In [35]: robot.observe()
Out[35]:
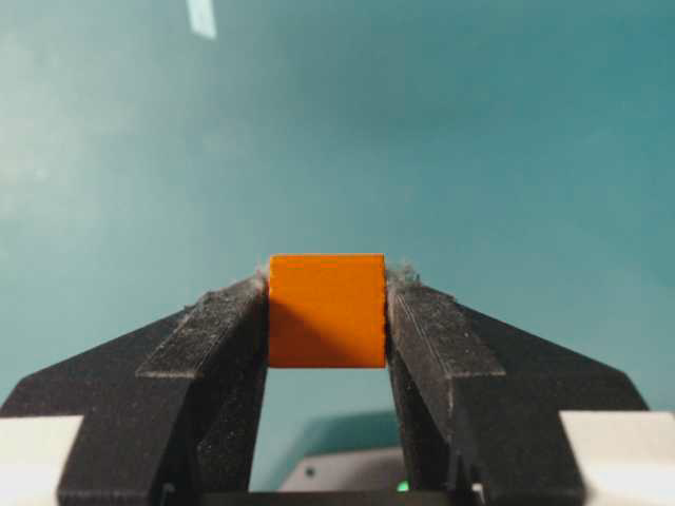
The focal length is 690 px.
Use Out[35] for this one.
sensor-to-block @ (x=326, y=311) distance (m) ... 0.14
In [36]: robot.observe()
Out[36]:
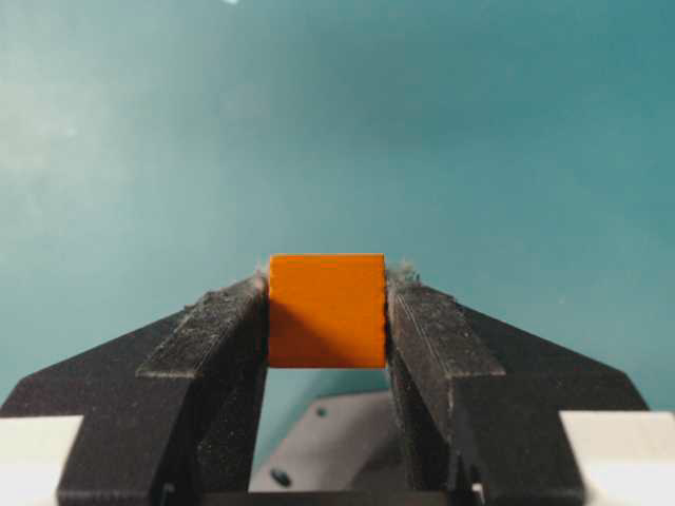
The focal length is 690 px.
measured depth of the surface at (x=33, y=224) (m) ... 0.39
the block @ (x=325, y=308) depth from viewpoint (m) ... 0.14
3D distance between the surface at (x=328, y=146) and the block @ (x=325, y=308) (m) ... 0.25
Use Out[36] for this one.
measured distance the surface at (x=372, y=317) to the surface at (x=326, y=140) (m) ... 0.26
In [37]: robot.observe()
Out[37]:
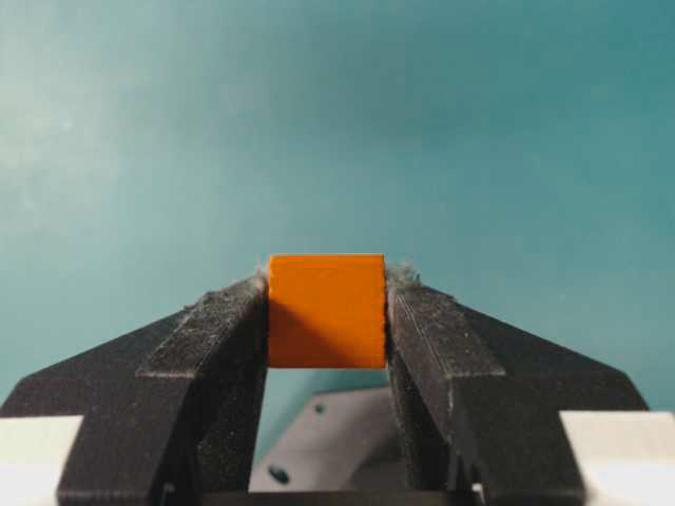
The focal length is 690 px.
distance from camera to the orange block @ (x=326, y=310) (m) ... 0.14
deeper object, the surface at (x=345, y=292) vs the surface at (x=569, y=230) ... surface at (x=569, y=230)
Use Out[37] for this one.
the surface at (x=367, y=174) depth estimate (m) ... 0.38
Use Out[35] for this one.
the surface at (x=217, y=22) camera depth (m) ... 0.37
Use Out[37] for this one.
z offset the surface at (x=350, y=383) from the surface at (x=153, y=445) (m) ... 0.28
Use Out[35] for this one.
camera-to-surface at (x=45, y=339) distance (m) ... 0.37
